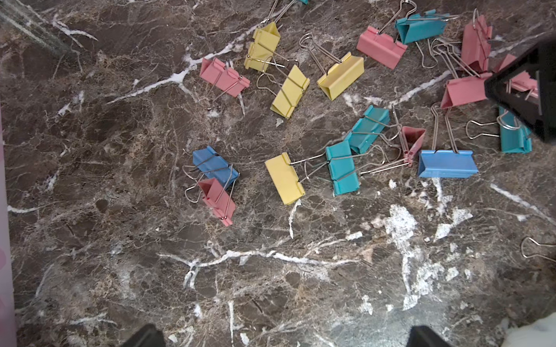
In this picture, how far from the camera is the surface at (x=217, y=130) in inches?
12.7
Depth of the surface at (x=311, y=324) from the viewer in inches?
10.5
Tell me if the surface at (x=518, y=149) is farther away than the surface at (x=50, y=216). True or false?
false
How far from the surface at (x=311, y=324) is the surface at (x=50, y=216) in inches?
13.6
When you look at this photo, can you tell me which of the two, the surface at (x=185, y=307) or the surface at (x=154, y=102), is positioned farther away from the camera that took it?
surface at (x=154, y=102)
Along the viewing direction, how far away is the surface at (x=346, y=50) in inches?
12.6
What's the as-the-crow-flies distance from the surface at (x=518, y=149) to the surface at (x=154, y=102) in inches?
16.5
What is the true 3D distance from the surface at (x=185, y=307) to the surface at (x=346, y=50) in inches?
13.4
